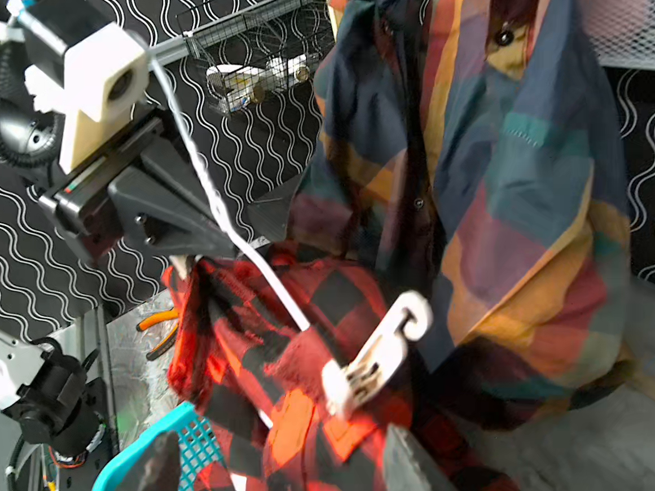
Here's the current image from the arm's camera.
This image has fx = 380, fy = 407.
Q: Operator question: is the pale pink plastic spring clothespin to the gripper's left in this view? (Y/N)
A: N
Q: How far ahead of the fingertips, along the gripper's axis, is the pale pink plastic spring clothespin, in cm?
A: 7.8 cm
